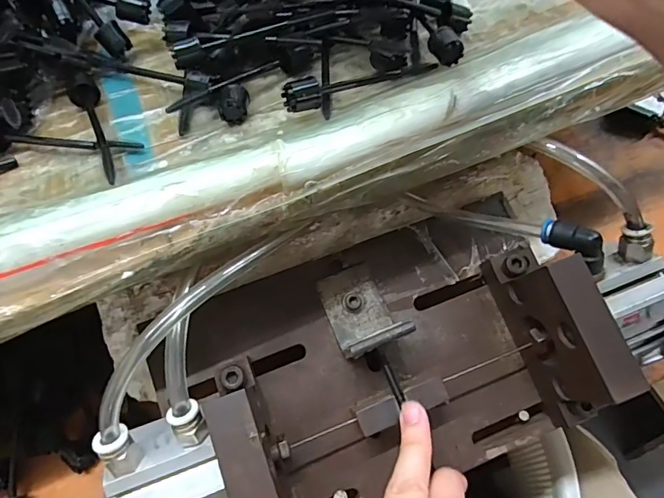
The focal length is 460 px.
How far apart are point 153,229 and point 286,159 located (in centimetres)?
6.5

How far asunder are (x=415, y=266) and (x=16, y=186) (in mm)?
222

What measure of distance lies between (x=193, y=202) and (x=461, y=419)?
19.6 cm

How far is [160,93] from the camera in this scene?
0.849 ft

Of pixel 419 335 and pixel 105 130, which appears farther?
pixel 419 335

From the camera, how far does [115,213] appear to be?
19.4 centimetres

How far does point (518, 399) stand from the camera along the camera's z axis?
278mm

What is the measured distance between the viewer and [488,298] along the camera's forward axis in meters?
0.292

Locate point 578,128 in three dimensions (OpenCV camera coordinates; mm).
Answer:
(223, -109, 417)

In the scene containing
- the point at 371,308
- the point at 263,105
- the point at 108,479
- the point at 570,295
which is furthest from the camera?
the point at 371,308

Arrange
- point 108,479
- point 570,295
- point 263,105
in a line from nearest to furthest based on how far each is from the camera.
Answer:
point 108,479, point 570,295, point 263,105

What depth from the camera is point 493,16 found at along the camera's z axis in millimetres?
282

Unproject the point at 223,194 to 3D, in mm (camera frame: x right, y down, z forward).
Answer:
(-47, -24, 202)

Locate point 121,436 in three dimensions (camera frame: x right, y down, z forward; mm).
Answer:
(-91, 81, 201)

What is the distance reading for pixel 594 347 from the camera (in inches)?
8.56

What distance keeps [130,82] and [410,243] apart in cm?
19.2

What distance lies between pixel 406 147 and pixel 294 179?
5.6 cm

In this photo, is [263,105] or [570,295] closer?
[570,295]

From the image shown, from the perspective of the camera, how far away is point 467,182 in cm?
32.9

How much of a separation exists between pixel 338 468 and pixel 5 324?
0.598ft

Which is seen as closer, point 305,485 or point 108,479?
point 108,479

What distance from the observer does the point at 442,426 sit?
0.890 feet

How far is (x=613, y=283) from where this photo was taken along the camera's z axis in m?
0.244
